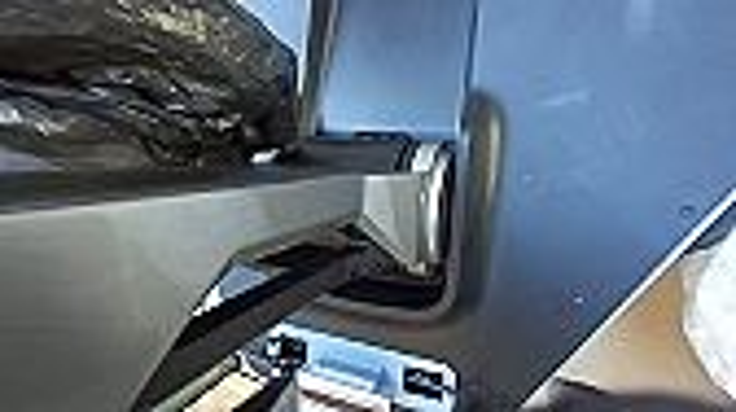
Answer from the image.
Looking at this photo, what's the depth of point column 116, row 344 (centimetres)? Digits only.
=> 11.2
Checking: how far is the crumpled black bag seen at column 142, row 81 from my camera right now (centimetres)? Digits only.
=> 20.8
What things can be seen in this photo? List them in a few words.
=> shiny black plastic, grey angular part, blue-grey panel, whitish object at the right edge
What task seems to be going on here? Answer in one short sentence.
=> It's not clear, but the gripper may be handling something wrapped in shiny black plastic.
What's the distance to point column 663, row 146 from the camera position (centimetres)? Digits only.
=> 33.6
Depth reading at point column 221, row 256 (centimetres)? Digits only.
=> 13.9
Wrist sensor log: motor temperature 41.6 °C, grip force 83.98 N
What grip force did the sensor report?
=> 83.98 N
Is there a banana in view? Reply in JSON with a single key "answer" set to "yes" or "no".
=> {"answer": "no"}
